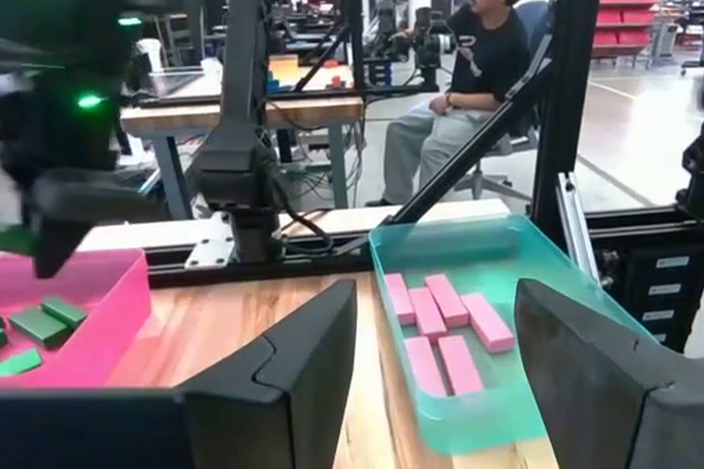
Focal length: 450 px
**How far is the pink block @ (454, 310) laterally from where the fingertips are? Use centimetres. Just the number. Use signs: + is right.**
4

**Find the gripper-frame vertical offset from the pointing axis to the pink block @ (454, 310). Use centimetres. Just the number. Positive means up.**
-18

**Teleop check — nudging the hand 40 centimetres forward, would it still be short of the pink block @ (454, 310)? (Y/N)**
N

